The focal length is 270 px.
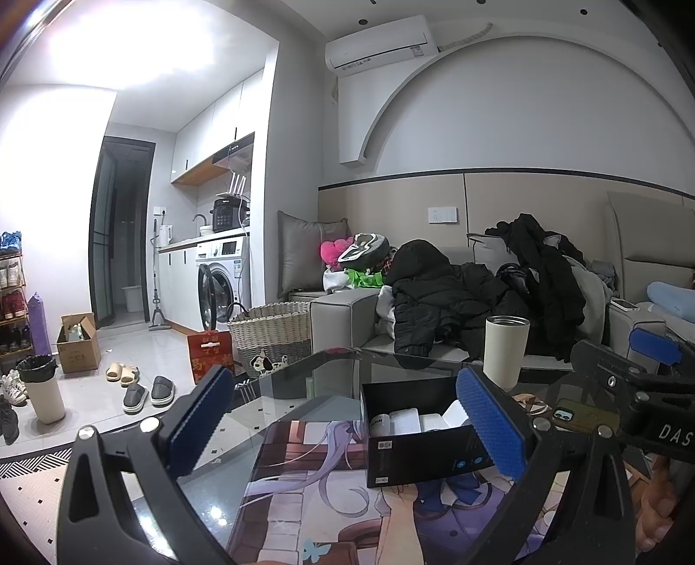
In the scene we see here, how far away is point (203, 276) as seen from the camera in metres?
1.614

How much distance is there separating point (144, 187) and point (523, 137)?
11.854 feet

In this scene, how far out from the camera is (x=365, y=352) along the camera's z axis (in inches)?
27.08

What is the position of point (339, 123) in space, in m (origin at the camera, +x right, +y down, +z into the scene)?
(-0.040, -1.224, 1.693)

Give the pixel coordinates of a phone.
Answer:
[582,417]

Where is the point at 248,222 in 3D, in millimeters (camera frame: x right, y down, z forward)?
(-610, -428, 1583)

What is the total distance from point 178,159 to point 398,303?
9.796 feet

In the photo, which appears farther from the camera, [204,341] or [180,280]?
[180,280]

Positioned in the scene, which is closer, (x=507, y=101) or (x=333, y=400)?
(x=333, y=400)

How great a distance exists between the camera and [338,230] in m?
1.701

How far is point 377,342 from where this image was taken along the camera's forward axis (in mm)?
1021

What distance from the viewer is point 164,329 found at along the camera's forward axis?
2340 millimetres

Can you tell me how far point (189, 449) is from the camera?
0.064 metres

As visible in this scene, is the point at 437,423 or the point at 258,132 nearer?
the point at 437,423

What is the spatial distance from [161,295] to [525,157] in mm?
3465

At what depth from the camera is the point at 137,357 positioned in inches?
60.69

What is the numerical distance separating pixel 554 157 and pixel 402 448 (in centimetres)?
172.9

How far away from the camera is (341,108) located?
5.480 ft
